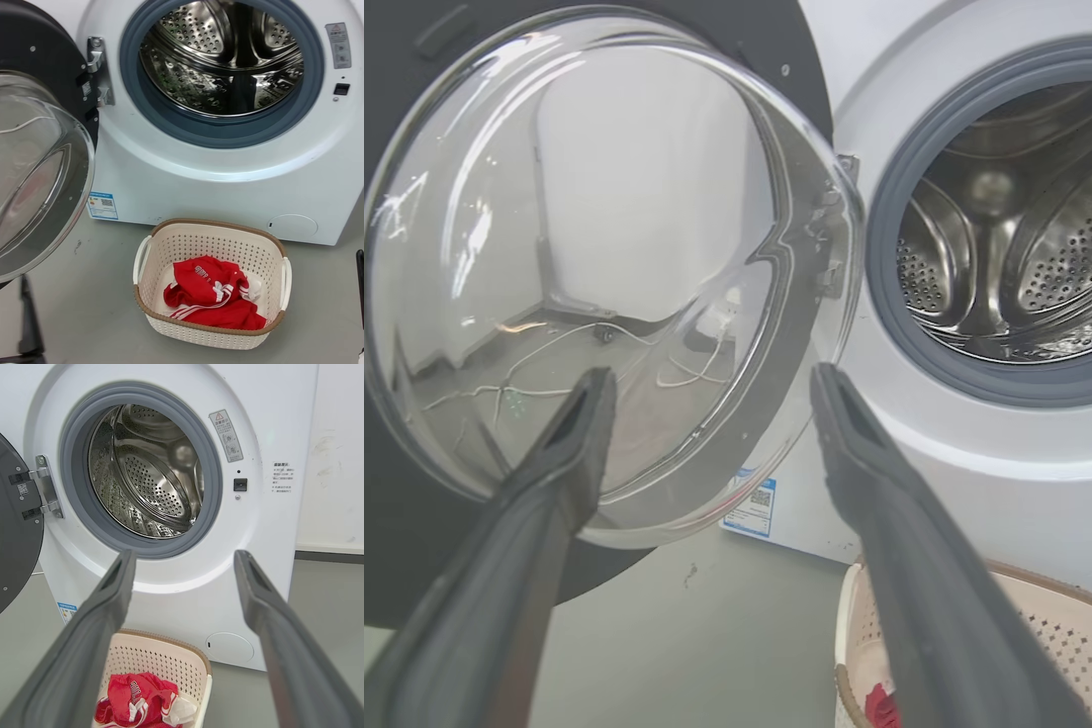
Prompt: What's the length of the vector from the white washing machine at (1091, 486) to pixel (687, 645)?
Response: Around 19.5 inches, point to point.

Prompt: If I'm looking through this camera, how far away is the white washing machine at (1091, 486)?
Response: It's about 20.8 inches away.

Prompt: How far would I have to move to get from pixel (885, 215) to pixel (896, 392) in a straight line?
Response: 7.9 inches

Prompt: Which would the camera see as farther away: pixel (1065, 107) or pixel (959, 422)?
Response: Pixel (1065, 107), it's more distant.

Prompt: Tell me which of pixel (885, 215) and pixel (688, 657) sits nearer to the lens.
Response: Looks like pixel (885, 215).

Prompt: Checking: how far is pixel (687, 645) from my camera right now?
Response: Its depth is about 24.2 inches.

